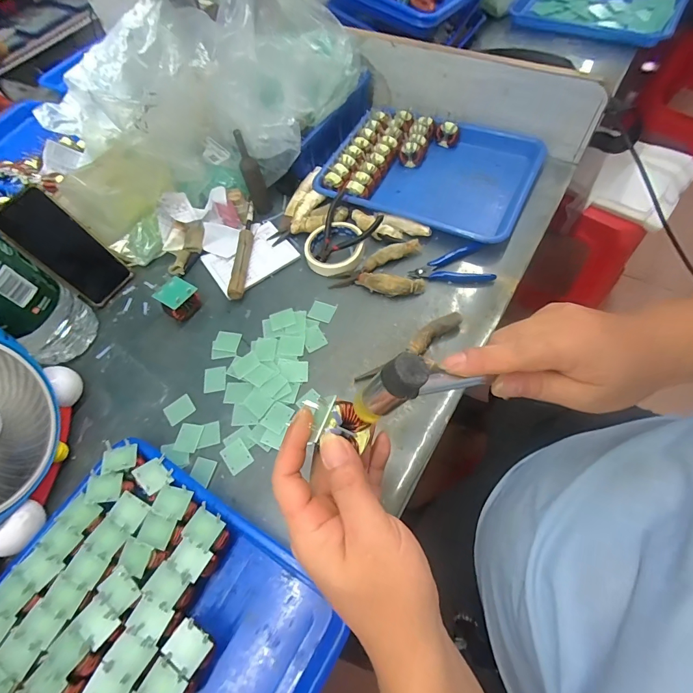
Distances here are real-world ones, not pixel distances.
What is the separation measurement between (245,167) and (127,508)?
19.24 inches

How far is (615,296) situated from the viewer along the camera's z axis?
1.465 metres

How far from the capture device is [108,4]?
0.908 m

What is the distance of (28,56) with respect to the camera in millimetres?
1834

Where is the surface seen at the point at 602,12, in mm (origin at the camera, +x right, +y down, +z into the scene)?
(588, -765, 856)

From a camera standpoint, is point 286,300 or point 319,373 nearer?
point 319,373

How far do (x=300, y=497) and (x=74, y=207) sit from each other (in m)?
0.546

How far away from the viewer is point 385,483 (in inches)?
16.83

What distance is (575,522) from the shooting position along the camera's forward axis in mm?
301

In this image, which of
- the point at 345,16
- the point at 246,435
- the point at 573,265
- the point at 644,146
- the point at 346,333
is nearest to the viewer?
the point at 246,435

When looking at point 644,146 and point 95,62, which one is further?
point 644,146

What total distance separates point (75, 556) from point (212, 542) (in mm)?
140

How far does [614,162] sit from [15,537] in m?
1.270

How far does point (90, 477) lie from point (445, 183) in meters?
0.661

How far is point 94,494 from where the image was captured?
0.402 m

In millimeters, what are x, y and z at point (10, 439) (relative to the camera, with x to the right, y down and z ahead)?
(-360, 99, 400)

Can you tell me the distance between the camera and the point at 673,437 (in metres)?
0.301

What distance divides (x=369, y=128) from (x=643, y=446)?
636 millimetres

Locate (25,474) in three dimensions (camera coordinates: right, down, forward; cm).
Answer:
(-35.3, 14.1, 41.1)

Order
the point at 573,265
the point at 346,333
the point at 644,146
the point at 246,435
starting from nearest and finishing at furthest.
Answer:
the point at 246,435 → the point at 346,333 → the point at 644,146 → the point at 573,265

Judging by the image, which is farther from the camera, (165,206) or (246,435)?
(165,206)

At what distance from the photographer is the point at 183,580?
14.18 inches

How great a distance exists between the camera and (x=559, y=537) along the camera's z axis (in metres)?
0.301
